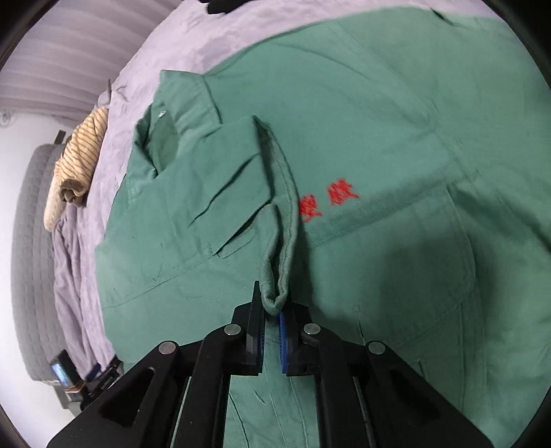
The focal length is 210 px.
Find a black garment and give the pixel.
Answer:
[224,4]

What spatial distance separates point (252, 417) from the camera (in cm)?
11.5

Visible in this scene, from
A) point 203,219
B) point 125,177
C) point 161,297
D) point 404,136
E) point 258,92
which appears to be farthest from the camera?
point 125,177

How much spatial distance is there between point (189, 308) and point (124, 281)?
0.152m

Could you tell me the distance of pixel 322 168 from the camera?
103 millimetres

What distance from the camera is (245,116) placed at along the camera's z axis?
0.436 feet

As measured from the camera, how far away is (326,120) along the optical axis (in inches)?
3.97

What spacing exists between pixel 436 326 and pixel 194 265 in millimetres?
162

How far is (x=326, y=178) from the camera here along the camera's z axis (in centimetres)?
10.1

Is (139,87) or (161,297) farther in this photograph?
(139,87)

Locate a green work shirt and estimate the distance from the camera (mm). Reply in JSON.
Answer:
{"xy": [395, 145], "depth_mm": 81}

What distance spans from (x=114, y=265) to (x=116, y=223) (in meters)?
0.063

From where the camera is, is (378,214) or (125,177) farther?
(125,177)

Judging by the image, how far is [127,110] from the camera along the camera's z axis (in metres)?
0.355

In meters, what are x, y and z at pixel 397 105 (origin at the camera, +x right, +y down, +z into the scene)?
(0.062, -0.064, 0.077)

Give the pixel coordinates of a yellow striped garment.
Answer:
[75,151]

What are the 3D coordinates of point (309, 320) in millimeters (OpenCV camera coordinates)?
(17, 37, 86)

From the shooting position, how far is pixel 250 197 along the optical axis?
5.05 inches

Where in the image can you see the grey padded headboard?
(31, 241)

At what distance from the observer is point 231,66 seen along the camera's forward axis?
0.467 feet
